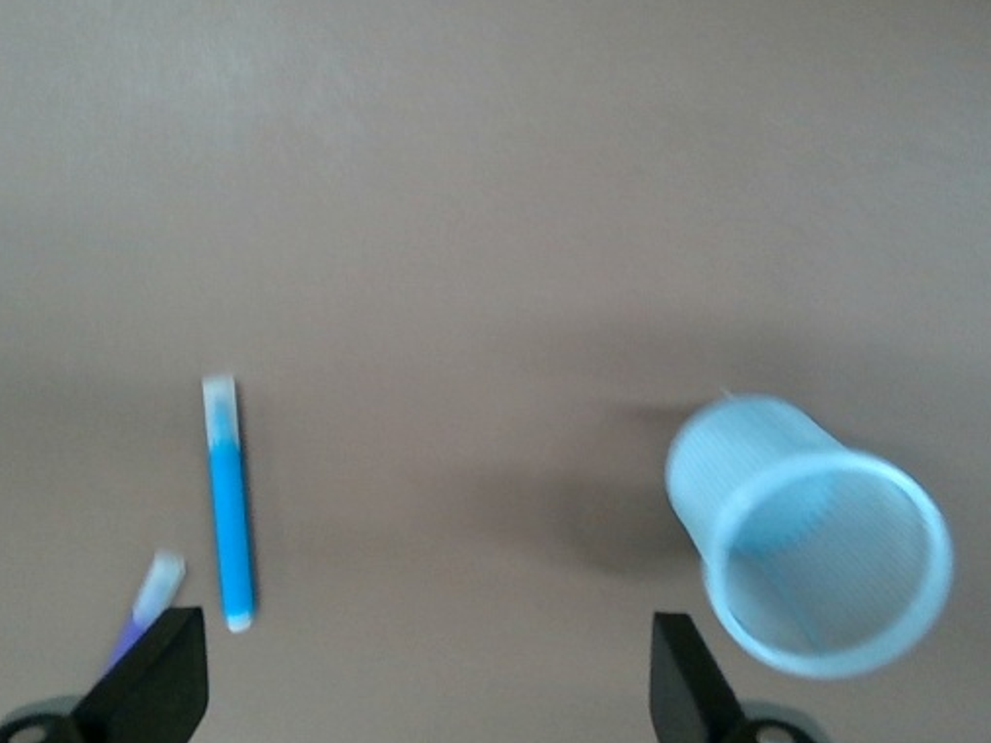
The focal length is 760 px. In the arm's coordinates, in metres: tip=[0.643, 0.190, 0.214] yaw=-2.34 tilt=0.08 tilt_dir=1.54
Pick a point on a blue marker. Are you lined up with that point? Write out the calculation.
Blue marker: at (219, 386)
Where the gripper would land: (487, 402)
Error right in the image ≈ -0.134 m
Error up in the image ≈ 0.009 m
Image right, in the arm's axes = (cos(yaw), sin(yaw)) = (cos(-2.34), sin(-2.34)) = (-0.696, -0.718)
Image up, in the arm's axes = (-sin(yaw), cos(yaw)) = (0.718, -0.696)
Move = error right · image right + error up · image up = -0.134 · (-0.696, -0.718) + 0.009 · (0.718, -0.696) = (0.100, 0.090) m
Target = tip + move = (0.643, 0.190) + (0.100, 0.090) = (0.743, 0.280) m
Distance to move = √(0.100² + 0.090²) = 0.135 m
Lined up (within 0.02 m)? 0.135 ≥ 0.02, so no
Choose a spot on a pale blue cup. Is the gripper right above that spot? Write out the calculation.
Pale blue cup: at (823, 546)
Where the gripper would land: (487, 402)
Error right in the image ≈ 0.161 m
Error up in the image ≈ -0.066 m
Image right, in the arm's axes = (cos(yaw), sin(yaw)) = (cos(-2.34), sin(-2.34)) = (-0.696, -0.718)
Image up, in the arm's axes = (-sin(yaw), cos(yaw)) = (0.718, -0.696)
Move = error right · image right + error up · image up = 0.161 · (-0.696, -0.718) + (-0.066) · (0.718, -0.696) = (-0.159, -0.070) m
Target = tip + move = (0.643, 0.190) + (-0.159, -0.070) = (0.484, 0.120) m
Distance to move = √((-0.159)² + (-0.070)²) = 0.174 m
Lined up (within 0.02 m)? 0.174 ≥ 0.02, so no
